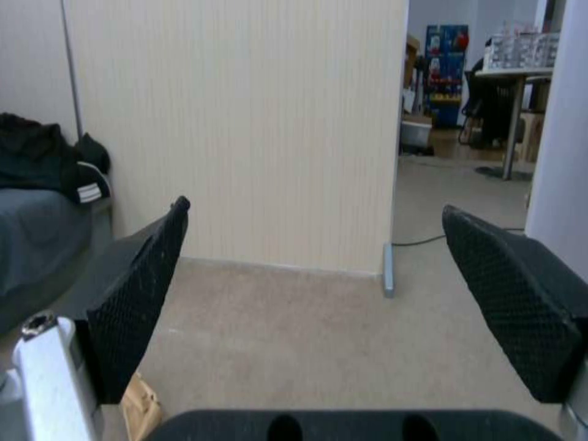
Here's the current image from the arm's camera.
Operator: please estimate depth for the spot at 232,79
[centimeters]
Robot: 112 centimeters
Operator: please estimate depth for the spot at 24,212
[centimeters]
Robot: 90 centimeters
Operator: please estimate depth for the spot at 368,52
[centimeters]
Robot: 104 centimeters
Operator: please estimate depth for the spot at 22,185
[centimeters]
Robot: 101 centimeters
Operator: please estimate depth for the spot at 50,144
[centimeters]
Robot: 117 centimeters
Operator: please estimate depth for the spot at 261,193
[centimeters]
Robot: 120 centimeters
